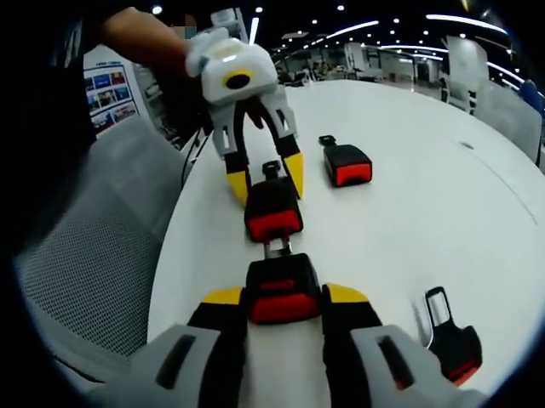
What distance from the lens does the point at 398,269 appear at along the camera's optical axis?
0.379 feet

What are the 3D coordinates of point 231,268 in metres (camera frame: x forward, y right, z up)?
(0.155, -0.044, -0.054)

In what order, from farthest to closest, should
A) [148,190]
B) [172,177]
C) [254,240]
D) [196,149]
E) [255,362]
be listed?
[196,149] → [172,177] → [148,190] → [254,240] → [255,362]

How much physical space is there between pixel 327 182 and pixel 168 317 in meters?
0.231

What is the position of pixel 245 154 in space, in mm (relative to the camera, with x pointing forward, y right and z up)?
(198, -38, 64)

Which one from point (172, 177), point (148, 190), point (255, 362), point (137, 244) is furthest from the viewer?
point (172, 177)

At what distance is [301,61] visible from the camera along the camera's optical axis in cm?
483.3

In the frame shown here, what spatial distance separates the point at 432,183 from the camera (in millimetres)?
169

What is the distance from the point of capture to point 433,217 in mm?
137

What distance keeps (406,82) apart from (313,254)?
656.7 centimetres

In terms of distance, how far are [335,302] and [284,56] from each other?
24.293 ft

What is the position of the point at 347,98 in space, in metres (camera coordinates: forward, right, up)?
(0.583, 0.276, 0.447)

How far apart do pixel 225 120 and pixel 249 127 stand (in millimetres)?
327

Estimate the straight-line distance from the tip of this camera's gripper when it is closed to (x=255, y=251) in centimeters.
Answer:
5.1

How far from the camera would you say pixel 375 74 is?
13.020 ft

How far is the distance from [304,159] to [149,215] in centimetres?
25.9

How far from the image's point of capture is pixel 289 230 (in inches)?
6.36

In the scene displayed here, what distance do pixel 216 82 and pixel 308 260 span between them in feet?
0.542

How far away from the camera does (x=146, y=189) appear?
240 millimetres

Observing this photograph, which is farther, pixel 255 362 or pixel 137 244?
pixel 137 244

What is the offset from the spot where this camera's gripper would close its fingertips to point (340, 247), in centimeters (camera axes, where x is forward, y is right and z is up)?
(2.1, 4.9, 2.9)

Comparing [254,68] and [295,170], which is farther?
[295,170]

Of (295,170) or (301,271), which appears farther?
(295,170)

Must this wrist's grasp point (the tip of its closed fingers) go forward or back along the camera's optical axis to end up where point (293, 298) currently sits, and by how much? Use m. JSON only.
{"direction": "back", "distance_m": 0.024}

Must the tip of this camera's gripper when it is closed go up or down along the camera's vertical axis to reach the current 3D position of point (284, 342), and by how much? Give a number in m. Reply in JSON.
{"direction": "down", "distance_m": 0.030}

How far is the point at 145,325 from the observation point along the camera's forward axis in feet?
0.438

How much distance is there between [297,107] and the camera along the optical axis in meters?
0.560
